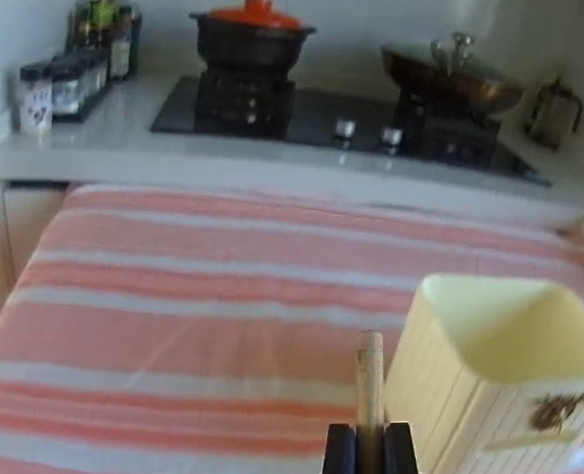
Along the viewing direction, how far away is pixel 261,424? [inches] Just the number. 15.5
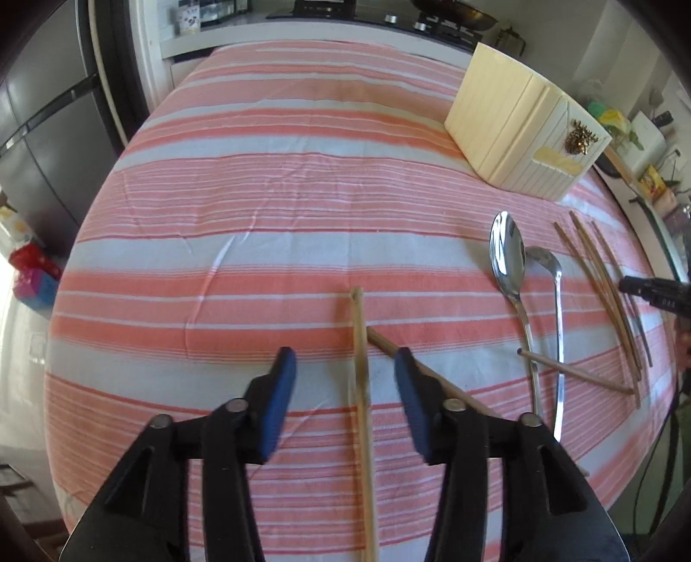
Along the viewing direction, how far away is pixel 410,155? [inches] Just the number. 8.7
